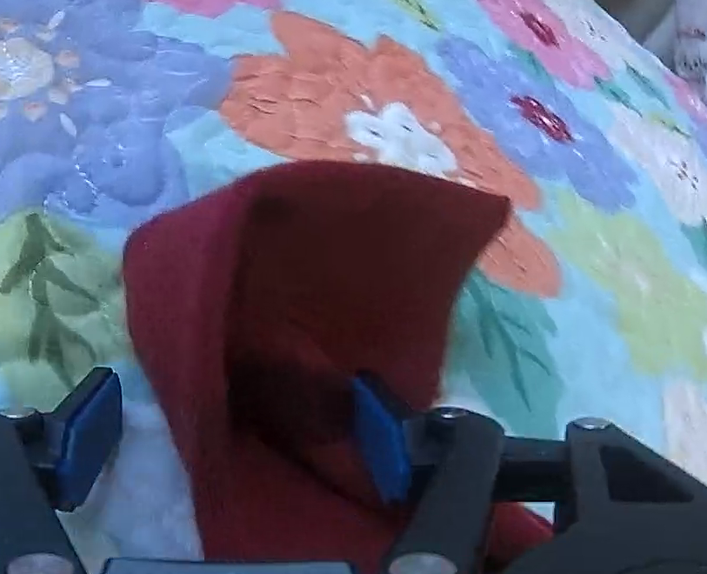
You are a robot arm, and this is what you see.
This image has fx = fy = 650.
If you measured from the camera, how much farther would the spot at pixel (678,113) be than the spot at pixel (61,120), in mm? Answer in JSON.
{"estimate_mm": 414}

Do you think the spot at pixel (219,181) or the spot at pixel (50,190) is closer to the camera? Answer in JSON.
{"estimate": "spot at pixel (50,190)"}

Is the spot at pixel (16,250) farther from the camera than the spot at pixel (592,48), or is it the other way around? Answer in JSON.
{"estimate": "spot at pixel (592,48)"}

